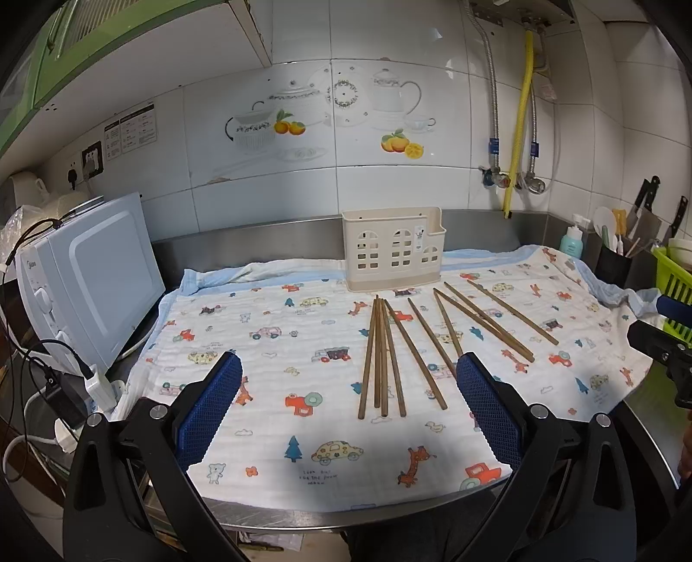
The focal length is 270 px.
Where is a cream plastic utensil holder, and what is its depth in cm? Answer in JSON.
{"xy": [392, 247], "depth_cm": 47.0}
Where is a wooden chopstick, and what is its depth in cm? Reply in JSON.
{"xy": [407, 338], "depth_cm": 37.8}
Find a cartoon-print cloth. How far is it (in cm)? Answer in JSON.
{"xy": [292, 443], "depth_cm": 23.8}
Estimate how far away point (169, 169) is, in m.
0.468
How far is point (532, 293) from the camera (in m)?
0.460
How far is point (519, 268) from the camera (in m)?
0.563
